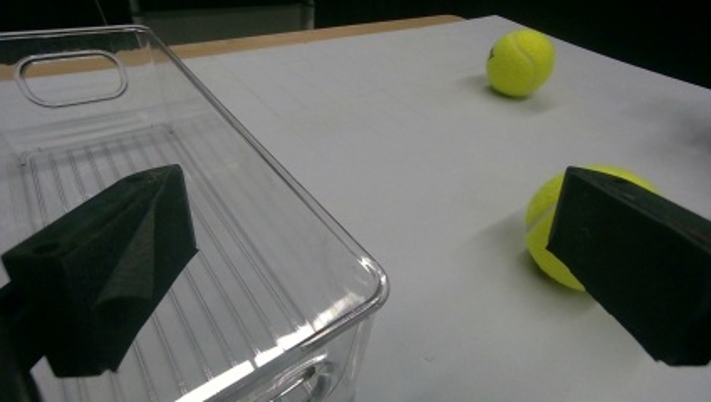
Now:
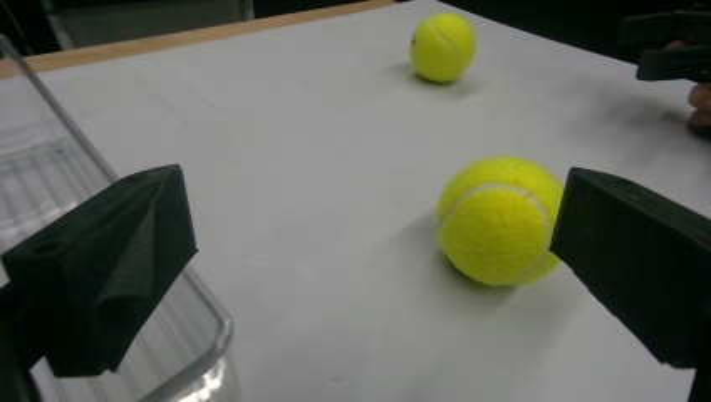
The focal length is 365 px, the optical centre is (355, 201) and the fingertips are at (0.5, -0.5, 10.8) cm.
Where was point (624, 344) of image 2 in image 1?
out of view
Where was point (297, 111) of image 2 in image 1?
[378, 113]
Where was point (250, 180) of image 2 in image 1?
[339, 171]
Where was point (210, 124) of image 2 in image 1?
[300, 119]
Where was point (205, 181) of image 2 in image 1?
[299, 169]
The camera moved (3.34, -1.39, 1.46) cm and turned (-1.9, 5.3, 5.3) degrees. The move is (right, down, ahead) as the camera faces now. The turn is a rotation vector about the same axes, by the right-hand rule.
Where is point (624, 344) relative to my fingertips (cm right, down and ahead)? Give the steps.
Same point in image 1: out of view, so can't triangulate
Depth: about 18.0 cm
Right of the camera = (x - centre x) * depth / focal length = (624 - 355) * 18.0 / 365 = 13.3 cm
Down from the camera = (y - centre y) * depth / focal length = (344 - 201) * 18.0 / 365 = 7.1 cm
Offset = (right, down, depth) - fingertips = (13.3, 7.1, 18.0) - (0.5, -0.5, 10.8) = (12.8, 7.6, 7.2) cm
Would the fingertips close on that exact spot? no
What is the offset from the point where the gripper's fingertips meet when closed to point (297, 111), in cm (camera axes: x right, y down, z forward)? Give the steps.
Same point in image 1: (378, 113)
Lens distortion: small
Corrected for the turn = (378, 113) rotated by (1.9, -5.3, -5.3) degrees = (335, 100)
Disparity in x = 335 - 297 = 38 px
Pixels from centre = 335 - 355 = -20 px
Depth = (focal length * move right - pixels from centre * move ahead) / disparity = (365 * 3.34 - (-20) * 1.46) / 38 = (1219.1 - (-29.2)) / 38 = 1248.3 / 38 = 32.9 cm
Right of the camera = (x - centre x) * depth / focal length = (297 - 355) * 32.9 / 365 = -5.2 cm
Down from the camera = (y - centre y) * depth / focal length = (111 - 201) * 32.9 / 365 = -8.1 cm
Offset = (right, down, depth) - fingertips = (-5.2, -8.1, 32.9) - (0.5, -0.5, 10.8) = (-5.7, -7.6, 22.1) cm
Would the fingertips close on that exact spot? no
